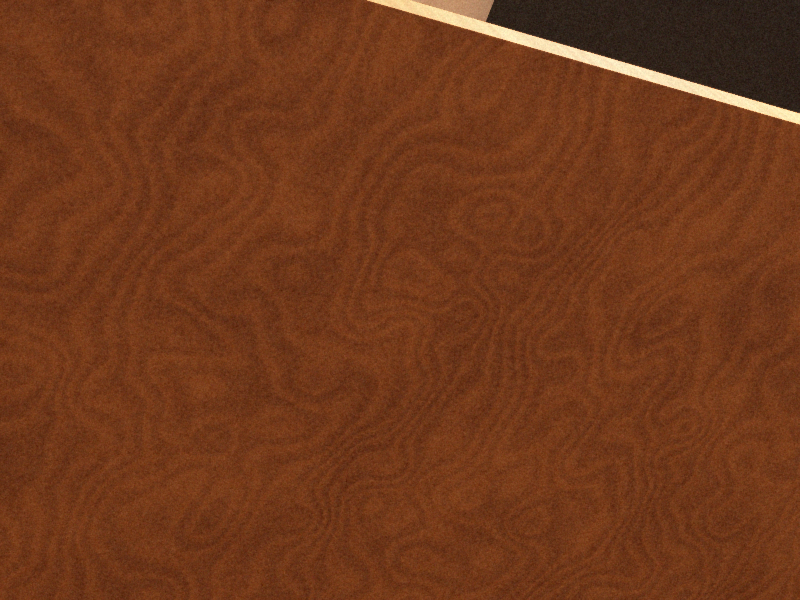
- Point (762, 71) further away than point (426, 144)?
- Yes
- How far off is point (606, 379) from whoever took this picture? Reply in plain English.
- It's roughly 58.4 centimetres from the lens.
- Point (489, 593) is it farther from camera than point (261, 407)?
- Yes
- For the log: distance between point (482, 9) and point (606, 379)? Reply in plain English.
- They're about 23.2 centimetres apart.
- For point (482, 9) and point (0, 545), which is farther from the camera? Reply in plain English.
- Looks like point (482, 9).
- What's the distance between point (426, 144) and point (261, 407)? Reply in plain English.
- About 13.5 centimetres.
